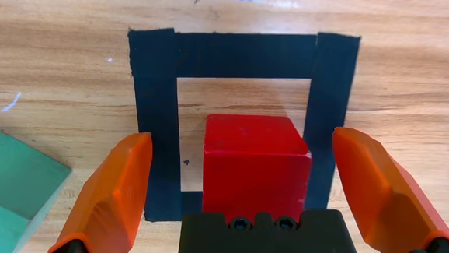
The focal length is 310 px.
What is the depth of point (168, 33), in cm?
13.4
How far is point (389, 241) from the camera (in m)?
0.097
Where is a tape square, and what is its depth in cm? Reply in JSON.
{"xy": [156, 123], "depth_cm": 15.0}
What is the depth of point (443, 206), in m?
0.173
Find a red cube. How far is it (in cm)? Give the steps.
Location: (253, 166)
Opposite edges: (204, 166), (310, 170)
Size in pixels = √((310 − 204)² + (170 − 166)²) = 106 px
Real size ≈ 3.8 cm
Depth = focal length × real size ÷ size in pixels = 310 × 3.8 ÷ 106 = 11.1 cm
